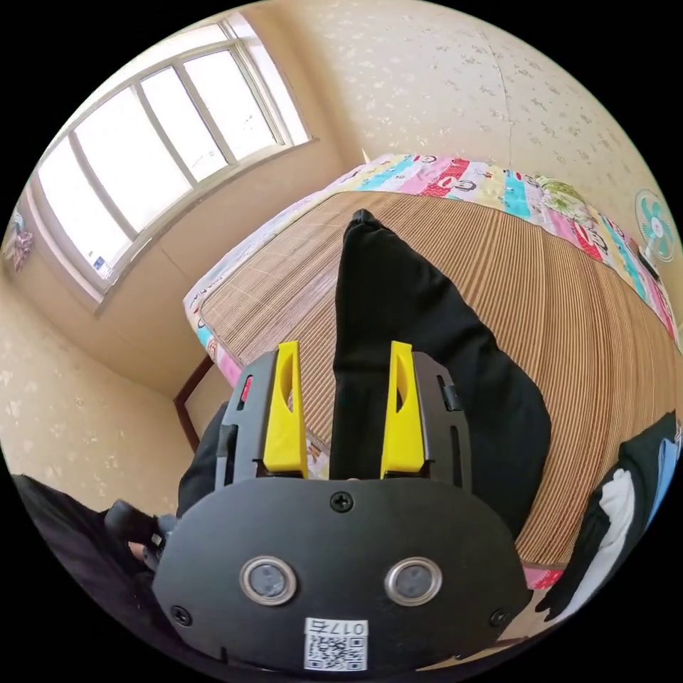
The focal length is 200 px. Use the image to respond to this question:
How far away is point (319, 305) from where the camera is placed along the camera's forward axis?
1.363 feet

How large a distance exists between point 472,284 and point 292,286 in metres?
0.414

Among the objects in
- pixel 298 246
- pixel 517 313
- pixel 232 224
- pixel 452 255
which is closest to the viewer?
pixel 517 313

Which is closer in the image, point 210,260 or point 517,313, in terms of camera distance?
point 517,313

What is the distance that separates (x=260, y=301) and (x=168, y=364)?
45.98 inches

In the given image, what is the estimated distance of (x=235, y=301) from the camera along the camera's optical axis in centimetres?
52.0

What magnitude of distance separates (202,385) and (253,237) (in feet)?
3.710

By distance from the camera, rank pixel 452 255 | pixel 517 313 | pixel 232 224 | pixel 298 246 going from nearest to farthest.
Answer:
pixel 517 313 < pixel 452 255 < pixel 298 246 < pixel 232 224

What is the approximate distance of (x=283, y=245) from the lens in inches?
24.31

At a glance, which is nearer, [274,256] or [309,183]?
[274,256]

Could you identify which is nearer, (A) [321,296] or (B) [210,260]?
(A) [321,296]

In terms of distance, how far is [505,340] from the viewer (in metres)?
0.274

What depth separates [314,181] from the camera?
46.08 inches

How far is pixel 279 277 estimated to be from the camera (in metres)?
0.518

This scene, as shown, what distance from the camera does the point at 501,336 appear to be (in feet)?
0.914

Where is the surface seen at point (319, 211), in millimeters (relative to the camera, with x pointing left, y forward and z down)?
(90, 700, -564)

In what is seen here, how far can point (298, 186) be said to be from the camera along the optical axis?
3.684ft

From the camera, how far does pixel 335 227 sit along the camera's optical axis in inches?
23.18

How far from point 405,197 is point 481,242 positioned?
379 millimetres

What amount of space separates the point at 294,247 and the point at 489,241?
578 mm

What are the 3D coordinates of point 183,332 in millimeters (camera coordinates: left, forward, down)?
(1036, 1059, -109)

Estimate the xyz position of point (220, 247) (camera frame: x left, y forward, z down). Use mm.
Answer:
(745, 997, -627)

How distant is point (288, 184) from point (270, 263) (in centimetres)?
101.8
